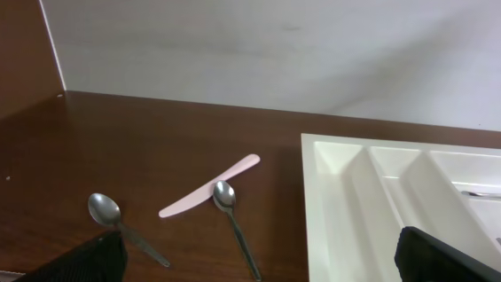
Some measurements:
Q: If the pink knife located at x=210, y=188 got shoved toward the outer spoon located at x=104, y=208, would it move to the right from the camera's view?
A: no
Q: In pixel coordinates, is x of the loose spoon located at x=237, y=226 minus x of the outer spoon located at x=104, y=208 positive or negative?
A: positive
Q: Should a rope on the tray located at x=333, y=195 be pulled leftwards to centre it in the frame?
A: yes
